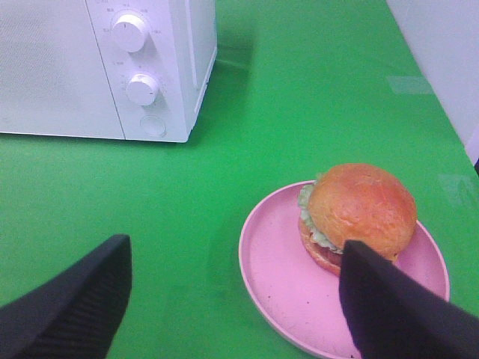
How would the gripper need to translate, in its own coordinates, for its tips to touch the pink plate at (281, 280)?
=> right 47 mm; down 176 mm; forward 217 mm
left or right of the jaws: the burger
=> right
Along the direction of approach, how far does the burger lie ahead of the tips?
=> approximately 186 mm
